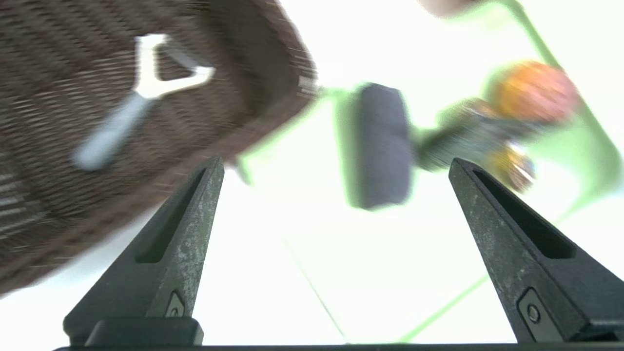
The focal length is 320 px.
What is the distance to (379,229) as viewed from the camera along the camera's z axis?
33.4 cm

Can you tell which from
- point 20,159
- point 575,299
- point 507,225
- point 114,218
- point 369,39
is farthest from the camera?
point 369,39

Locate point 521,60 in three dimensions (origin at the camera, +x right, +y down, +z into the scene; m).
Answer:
(0.258, -0.144, 0.381)

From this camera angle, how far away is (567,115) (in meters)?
0.325

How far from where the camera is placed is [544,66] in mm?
326

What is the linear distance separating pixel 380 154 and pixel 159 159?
0.218 metres

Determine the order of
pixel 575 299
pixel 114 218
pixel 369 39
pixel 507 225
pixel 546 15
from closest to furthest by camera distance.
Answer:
pixel 575 299, pixel 507 225, pixel 114 218, pixel 369 39, pixel 546 15

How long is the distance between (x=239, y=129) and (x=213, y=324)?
194 millimetres

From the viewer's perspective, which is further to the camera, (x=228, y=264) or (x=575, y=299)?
(x=228, y=264)

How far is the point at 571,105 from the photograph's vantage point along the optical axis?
1.056ft

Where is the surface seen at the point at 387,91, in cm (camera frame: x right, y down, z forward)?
(7.5, -8.5, 31.1)

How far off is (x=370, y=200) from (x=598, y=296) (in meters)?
0.239

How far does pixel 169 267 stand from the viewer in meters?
0.073

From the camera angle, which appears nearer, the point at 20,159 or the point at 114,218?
the point at 114,218

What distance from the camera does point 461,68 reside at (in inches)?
14.54

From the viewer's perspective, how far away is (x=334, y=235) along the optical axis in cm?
32.8

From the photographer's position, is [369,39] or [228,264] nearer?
[228,264]

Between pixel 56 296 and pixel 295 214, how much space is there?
23.6cm

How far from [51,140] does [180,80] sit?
0.436 feet

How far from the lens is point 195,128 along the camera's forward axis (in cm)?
32.1

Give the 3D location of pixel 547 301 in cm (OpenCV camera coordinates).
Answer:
(5.4, 2.9, 7.2)

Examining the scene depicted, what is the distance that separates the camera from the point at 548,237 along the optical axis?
82 millimetres

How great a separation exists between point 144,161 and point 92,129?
0.058 meters
